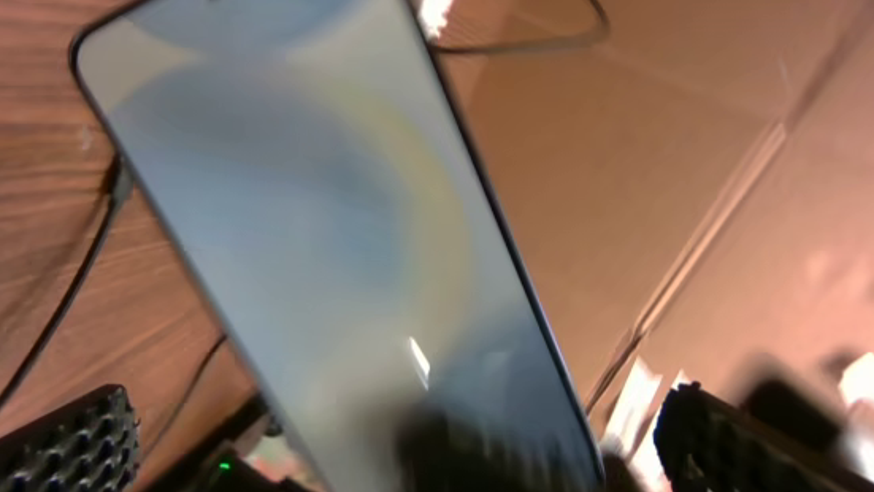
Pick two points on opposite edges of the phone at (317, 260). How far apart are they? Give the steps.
Actual span ≈ 7.2 cm
Edges: (212, 307), (488, 185)
Span in pixels = √((488 - 212)² + (307 - 185)²) = 302 px
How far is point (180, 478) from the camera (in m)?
0.50
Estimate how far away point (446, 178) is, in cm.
11.6
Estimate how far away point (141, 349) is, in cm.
35.1
